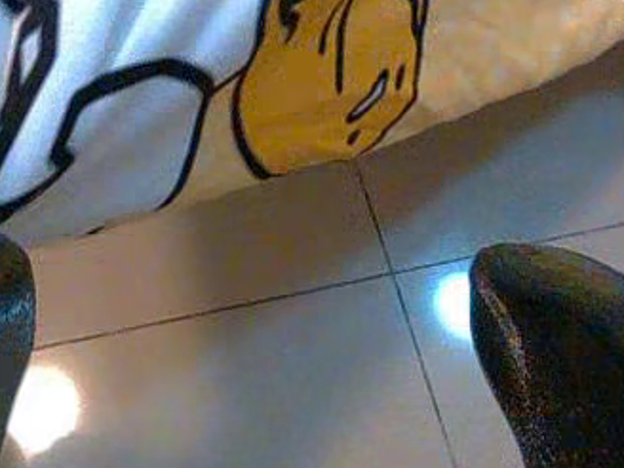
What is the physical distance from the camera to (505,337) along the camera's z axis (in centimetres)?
10.0

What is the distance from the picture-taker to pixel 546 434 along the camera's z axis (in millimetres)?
92

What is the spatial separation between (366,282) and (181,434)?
0.218 m

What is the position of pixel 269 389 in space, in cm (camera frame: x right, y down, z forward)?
(-3.9, 13.5, 68.3)

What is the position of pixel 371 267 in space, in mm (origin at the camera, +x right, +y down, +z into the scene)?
(53, 30, 738)

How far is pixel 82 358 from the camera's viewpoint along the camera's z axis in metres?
0.670

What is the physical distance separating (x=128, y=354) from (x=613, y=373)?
0.631 metres

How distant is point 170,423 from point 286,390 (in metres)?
0.105

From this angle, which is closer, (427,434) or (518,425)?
(518,425)

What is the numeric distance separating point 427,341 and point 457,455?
0.325 ft

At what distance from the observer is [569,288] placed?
8.7 cm

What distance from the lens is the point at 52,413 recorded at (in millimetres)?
655

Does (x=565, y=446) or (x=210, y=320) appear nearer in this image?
(x=565, y=446)

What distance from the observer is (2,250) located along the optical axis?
0.306 feet

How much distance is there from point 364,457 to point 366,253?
0.183 meters

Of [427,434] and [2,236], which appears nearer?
[2,236]

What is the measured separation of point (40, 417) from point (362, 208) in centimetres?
35.0

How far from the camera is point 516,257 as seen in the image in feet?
0.326

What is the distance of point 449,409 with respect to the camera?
0.706 meters

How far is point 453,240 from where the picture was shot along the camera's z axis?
0.762m

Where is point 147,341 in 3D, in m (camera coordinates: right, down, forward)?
(-0.148, 0.096, 0.678)
